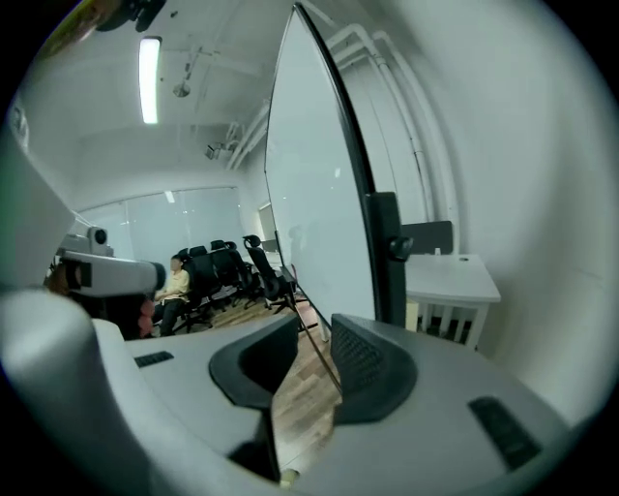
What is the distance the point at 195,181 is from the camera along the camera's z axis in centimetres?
230.4

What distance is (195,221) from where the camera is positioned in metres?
2.350

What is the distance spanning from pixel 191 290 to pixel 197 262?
0.753m

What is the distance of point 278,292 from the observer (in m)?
1.534

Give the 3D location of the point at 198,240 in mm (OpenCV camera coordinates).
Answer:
(-2169, -84, 2393)

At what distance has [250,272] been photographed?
6.811 feet

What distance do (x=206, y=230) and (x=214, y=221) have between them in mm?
233

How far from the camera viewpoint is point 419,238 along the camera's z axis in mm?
961

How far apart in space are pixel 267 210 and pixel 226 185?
1.077 m

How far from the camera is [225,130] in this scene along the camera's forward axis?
7.576ft

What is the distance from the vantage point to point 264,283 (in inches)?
63.21

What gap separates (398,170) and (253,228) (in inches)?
116.52

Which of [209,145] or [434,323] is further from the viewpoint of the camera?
[209,145]

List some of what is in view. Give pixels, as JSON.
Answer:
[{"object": "white table", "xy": [450, 282]}, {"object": "board", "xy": [314, 224]}]

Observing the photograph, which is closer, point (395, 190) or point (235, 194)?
point (395, 190)

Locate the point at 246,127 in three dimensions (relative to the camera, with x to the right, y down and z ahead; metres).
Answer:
(-1.046, -1.874, 1.837)

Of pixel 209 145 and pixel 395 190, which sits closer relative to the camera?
pixel 395 190

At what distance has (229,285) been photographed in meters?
2.330
